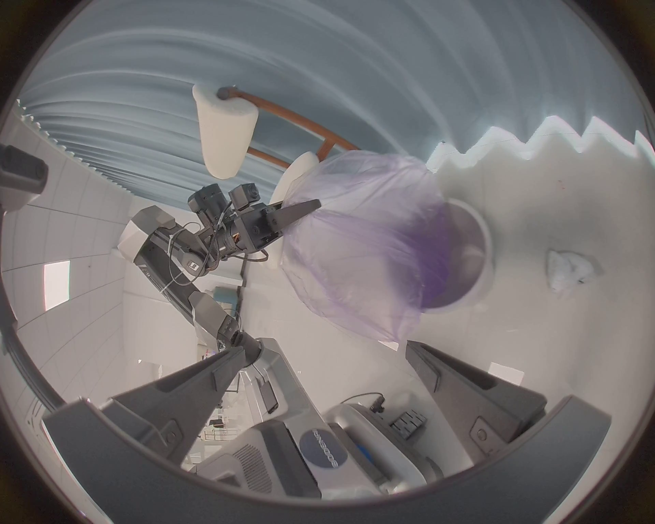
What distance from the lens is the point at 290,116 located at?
389 millimetres

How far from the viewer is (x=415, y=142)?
0.516m

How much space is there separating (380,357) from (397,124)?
796mm

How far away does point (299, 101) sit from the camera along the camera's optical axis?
46.9 centimetres

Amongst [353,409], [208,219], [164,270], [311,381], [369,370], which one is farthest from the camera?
[311,381]

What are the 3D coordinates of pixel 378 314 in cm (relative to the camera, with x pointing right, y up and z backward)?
(7.7, -7.6, -25.1)

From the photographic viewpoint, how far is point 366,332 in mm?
262

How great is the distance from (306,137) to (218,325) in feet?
2.538

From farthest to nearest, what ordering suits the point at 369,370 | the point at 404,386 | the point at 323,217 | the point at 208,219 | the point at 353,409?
the point at 369,370
the point at 404,386
the point at 353,409
the point at 208,219
the point at 323,217

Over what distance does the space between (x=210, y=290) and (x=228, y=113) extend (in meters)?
4.112

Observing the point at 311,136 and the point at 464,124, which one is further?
the point at 311,136

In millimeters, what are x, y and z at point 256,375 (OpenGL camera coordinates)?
(-181, -291, -394)

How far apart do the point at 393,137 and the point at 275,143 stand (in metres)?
0.476

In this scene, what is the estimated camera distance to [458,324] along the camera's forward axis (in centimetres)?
40.1

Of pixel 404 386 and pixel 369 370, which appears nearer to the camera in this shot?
pixel 404 386

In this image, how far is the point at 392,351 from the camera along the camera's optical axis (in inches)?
21.48

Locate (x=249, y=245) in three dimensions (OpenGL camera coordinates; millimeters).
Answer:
(-97, 22, -212)

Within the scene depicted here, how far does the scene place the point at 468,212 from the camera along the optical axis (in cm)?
25.0

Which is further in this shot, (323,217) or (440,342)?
(440,342)

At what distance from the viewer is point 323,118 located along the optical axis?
530 millimetres

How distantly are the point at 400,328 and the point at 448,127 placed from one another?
1.827ft

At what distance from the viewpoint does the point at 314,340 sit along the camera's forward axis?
3.115 feet

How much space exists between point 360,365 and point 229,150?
38.03 inches
